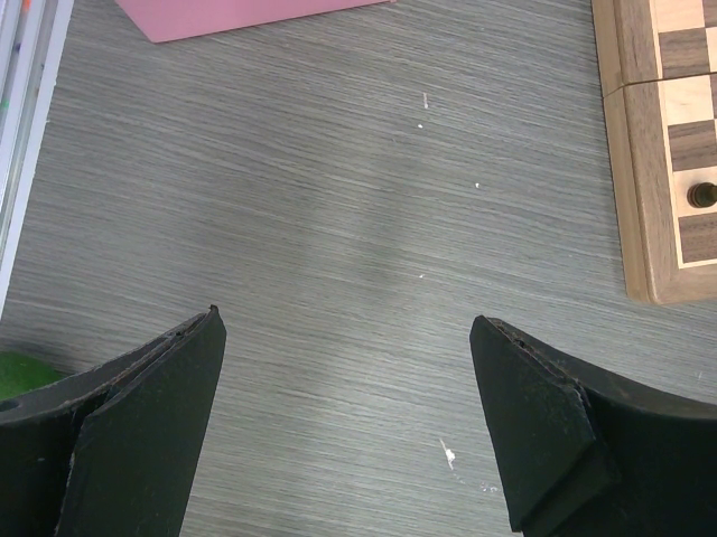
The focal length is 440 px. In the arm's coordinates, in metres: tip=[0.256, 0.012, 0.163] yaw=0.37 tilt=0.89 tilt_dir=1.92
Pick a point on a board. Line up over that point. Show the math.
Board: pixel (655, 44)
Going straight down, the gripper lands at: (346, 300)
Gap right in the picture: about 0.197 m
Gap up in the picture: about 0.163 m
Picture right, in the arm's axes = (cos(yaw), sin(yaw)) = (cos(0.37), sin(0.37)) = (0.932, 0.362)
Picture up, in the arm's axes = (-sin(yaw), cos(yaw)) = (-0.362, 0.932)
Move = gap right * picture right + gap up * picture up = 0.197 * (0.932, 0.362) + 0.163 * (-0.362, 0.932) = (0.125, 0.223) m
Goal = tip + move = (0.256, 0.012) + (0.125, 0.223) = (0.381, 0.235) m
Distance to move = sqrt(0.125^2 + 0.223^2) = 0.256 m
Lined up to begin with (within 0.02 m)? 0.256 >= 0.02, so no
